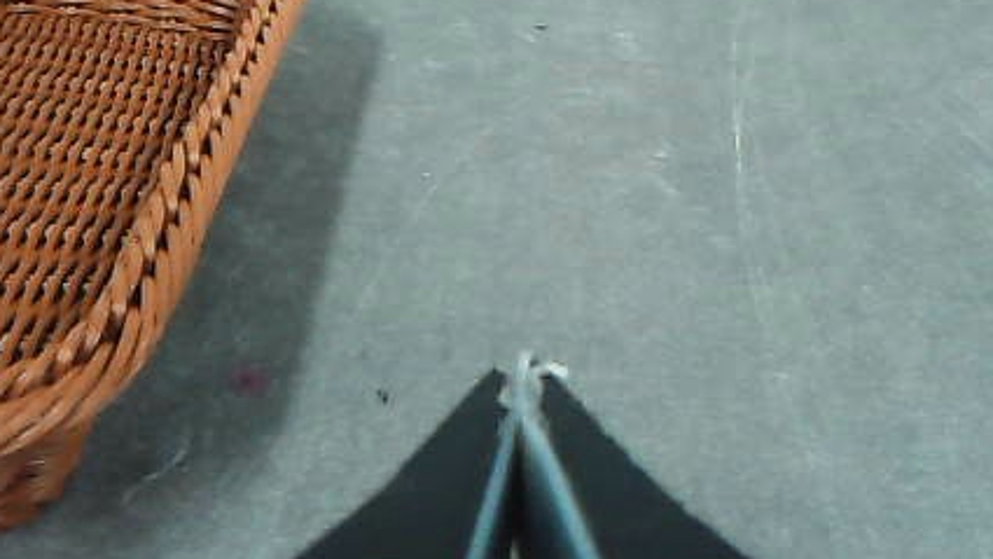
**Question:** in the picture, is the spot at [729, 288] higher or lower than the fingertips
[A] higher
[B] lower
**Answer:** [A] higher

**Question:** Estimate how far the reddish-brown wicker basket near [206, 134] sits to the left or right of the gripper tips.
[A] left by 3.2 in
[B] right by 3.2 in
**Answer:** [A] left by 3.2 in

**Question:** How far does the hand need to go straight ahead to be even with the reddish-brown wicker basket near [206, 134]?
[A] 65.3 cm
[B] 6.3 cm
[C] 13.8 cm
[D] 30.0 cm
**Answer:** [C] 13.8 cm

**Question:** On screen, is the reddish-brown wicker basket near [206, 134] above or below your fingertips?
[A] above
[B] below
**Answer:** [A] above

